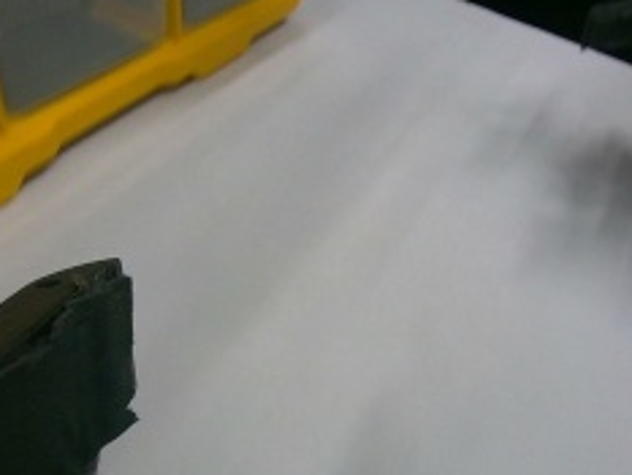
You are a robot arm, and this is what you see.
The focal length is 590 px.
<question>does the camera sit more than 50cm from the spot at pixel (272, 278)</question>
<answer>No</answer>
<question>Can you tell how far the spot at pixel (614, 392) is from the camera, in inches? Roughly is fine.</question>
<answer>10in</answer>
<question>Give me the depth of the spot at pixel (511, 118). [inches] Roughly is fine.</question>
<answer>16in</answer>
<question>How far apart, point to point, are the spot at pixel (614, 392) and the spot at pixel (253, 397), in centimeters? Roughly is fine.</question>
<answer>16cm</answer>
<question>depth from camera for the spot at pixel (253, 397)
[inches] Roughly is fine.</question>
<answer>9in</answer>
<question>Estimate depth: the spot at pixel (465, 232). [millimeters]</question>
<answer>314mm</answer>
